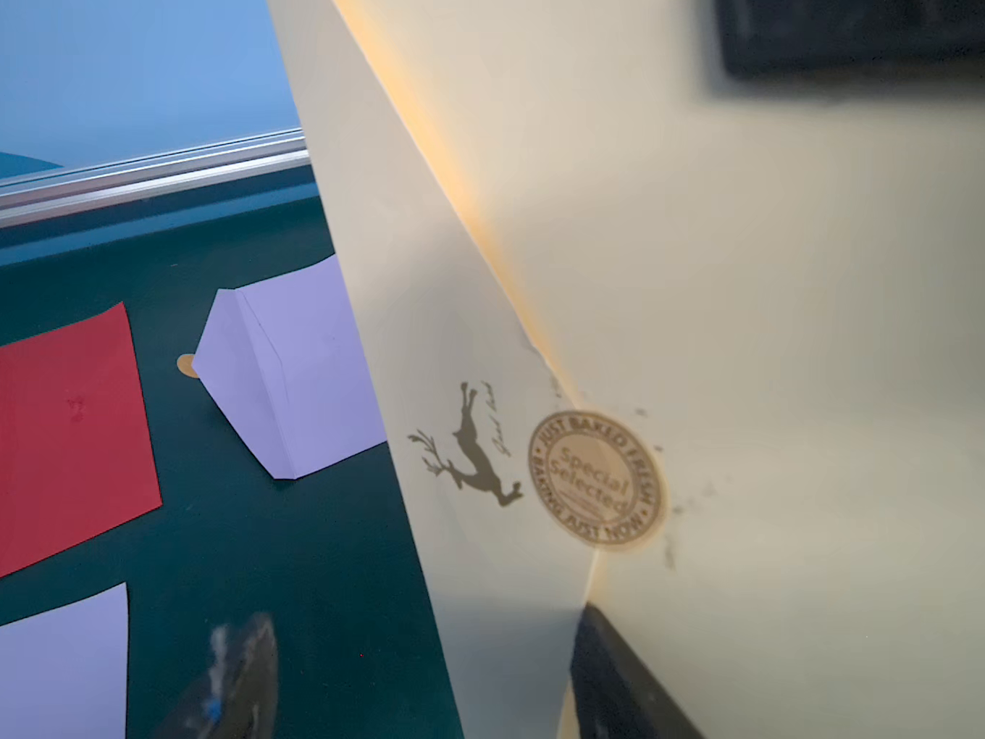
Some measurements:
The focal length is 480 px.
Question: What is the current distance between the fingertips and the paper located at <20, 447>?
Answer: 0.405 metres

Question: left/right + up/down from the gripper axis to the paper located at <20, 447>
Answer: left: 0.302 metres, down: 0.141 metres

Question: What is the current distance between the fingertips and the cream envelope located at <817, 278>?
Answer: 0.084 metres

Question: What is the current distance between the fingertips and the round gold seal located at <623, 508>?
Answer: 0.044 metres

